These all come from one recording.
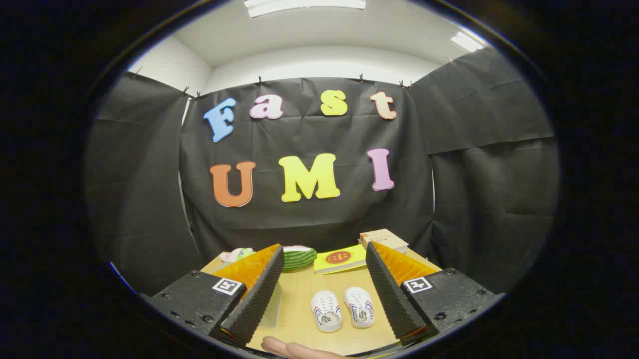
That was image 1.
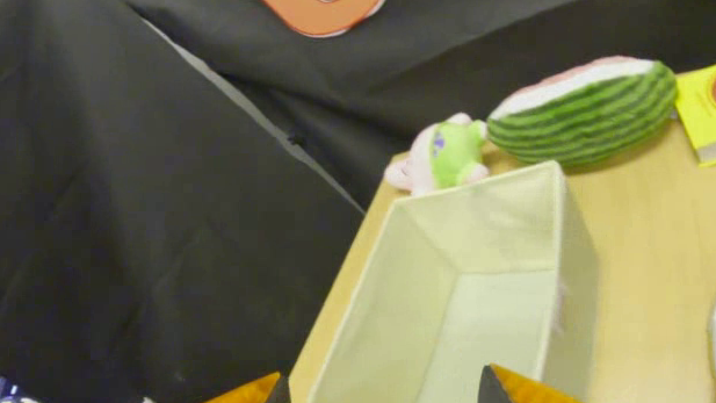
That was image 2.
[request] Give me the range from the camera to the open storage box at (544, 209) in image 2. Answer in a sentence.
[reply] The distance from the camera to the open storage box at (544, 209) in image 2 is 35.2 cm.
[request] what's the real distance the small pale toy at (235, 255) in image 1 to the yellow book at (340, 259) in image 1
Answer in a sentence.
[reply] In the real scene, the small pale toy at (235, 255) in image 1 and the yellow book at (340, 259) in image 1 are separated by 54.3 cm, point to point.
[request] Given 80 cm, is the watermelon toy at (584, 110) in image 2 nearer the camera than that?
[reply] Yes
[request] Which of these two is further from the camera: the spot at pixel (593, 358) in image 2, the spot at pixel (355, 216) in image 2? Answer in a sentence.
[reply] Between the spot at pixel (593, 358) in image 2 and the spot at pixel (355, 216) in image 2, the object deeper in the scene is the spot at pixel (355, 216) in image 2.
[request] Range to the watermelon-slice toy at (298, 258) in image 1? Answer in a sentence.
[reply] The z-distance from the camera to the watermelon-slice toy at (298, 258) in image 1 is 71.5 cm.
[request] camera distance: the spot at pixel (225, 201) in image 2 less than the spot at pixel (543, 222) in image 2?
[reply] No
